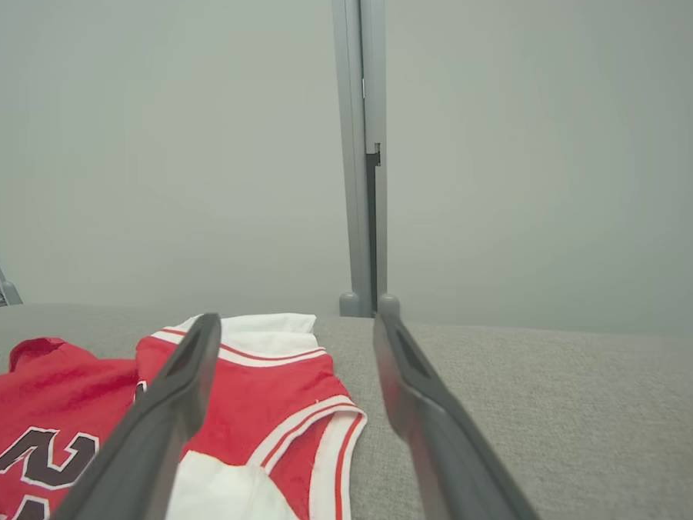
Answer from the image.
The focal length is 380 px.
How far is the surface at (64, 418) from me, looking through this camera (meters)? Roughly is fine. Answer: 0.24 meters.
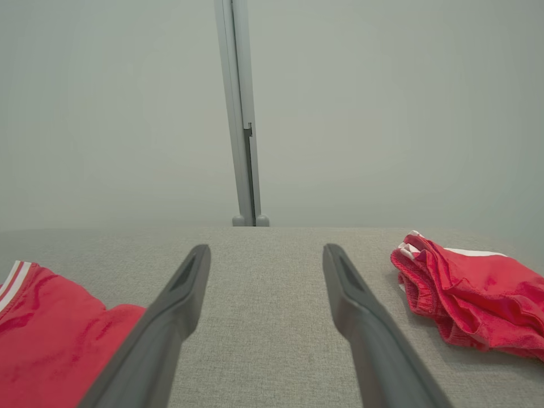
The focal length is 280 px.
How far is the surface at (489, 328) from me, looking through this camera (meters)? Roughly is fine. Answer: 0.22 meters.
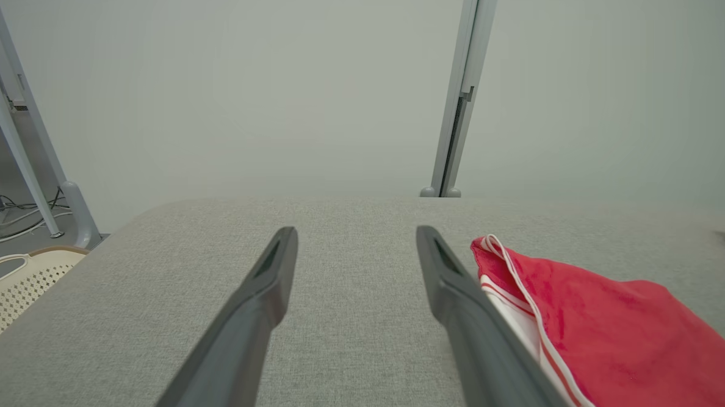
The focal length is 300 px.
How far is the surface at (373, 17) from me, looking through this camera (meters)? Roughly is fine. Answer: 0.64 meters.
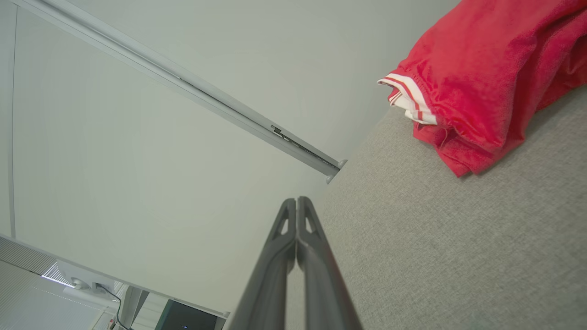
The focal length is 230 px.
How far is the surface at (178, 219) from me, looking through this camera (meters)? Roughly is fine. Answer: 0.92 meters.
